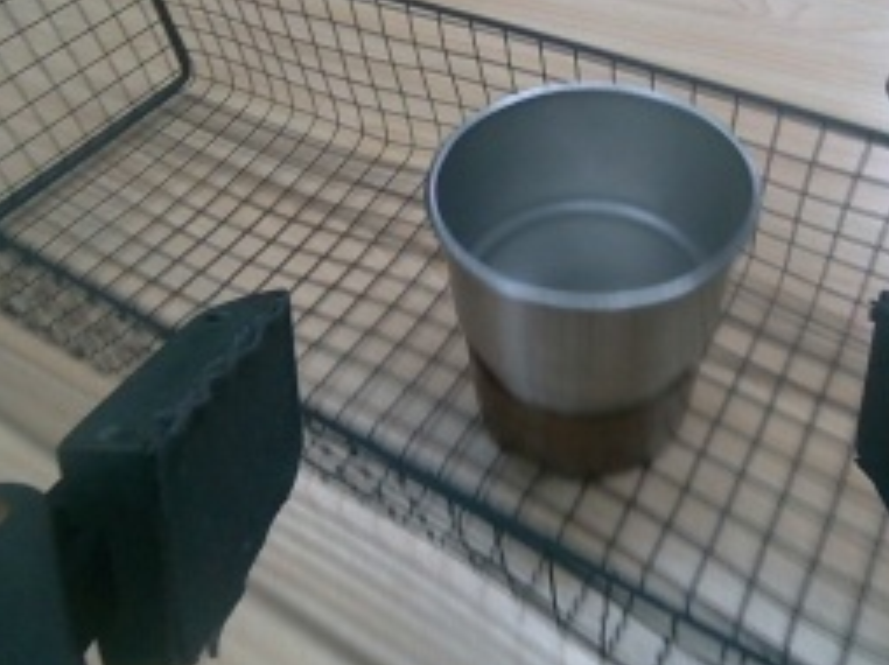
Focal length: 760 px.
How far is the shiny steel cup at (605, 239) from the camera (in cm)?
20.3
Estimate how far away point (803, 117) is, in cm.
20.9
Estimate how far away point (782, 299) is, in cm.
26.2
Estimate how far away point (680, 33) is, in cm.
38.1
